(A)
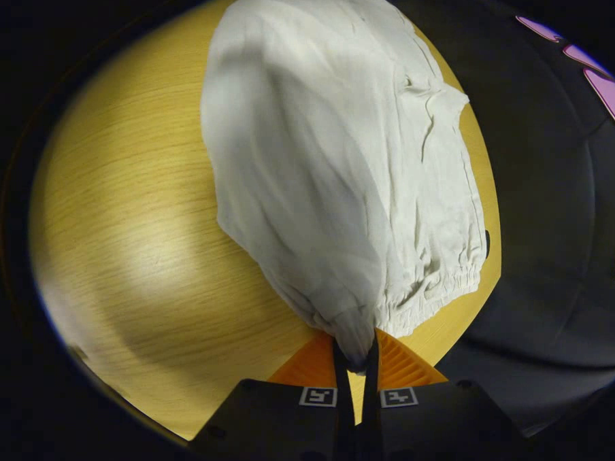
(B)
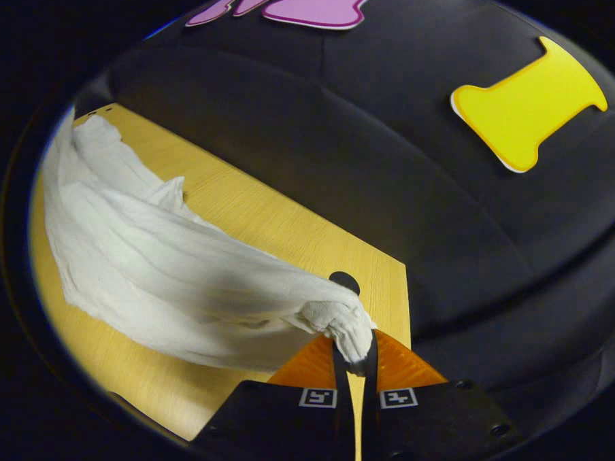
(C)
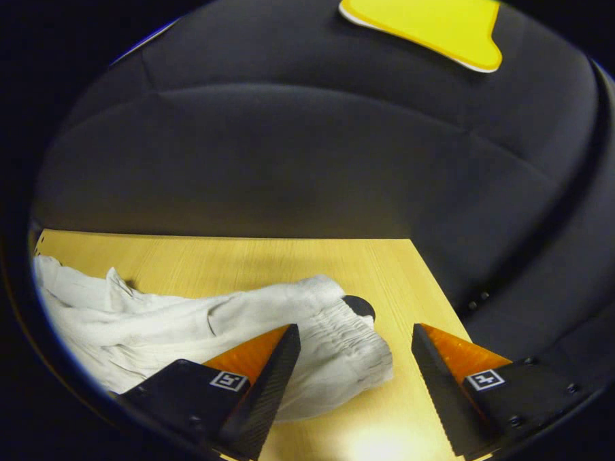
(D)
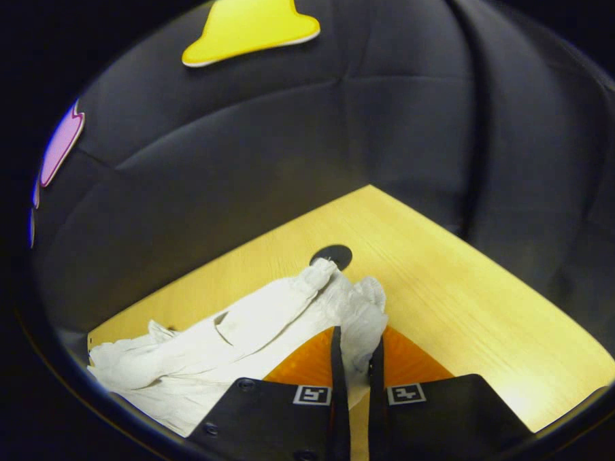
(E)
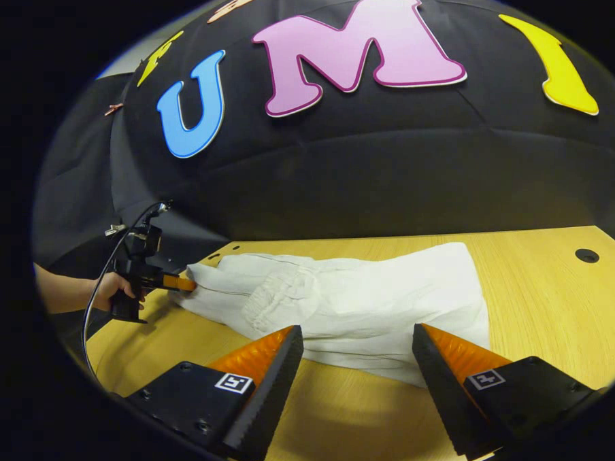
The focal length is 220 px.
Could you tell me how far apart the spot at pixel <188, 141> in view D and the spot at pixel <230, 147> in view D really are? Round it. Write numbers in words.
seven centimetres
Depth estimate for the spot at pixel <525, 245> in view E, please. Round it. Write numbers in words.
twenty-four centimetres
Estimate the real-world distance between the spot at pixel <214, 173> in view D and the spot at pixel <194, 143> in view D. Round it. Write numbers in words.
six centimetres
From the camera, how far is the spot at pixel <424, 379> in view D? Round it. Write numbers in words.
six centimetres
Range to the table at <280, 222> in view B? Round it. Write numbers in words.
forty-six centimetres
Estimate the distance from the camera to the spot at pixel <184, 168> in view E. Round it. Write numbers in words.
fifty-seven centimetres
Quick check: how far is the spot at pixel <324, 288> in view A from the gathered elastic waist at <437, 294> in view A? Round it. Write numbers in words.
eleven centimetres
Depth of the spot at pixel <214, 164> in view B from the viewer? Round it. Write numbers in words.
fifty-one centimetres
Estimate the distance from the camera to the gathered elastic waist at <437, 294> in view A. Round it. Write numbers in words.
fifteen centimetres
